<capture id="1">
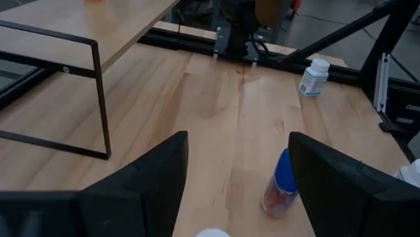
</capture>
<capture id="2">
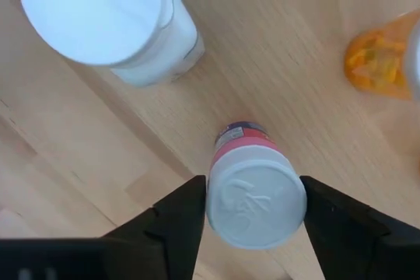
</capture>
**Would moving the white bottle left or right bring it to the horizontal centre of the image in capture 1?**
left

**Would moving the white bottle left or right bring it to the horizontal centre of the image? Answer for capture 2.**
right

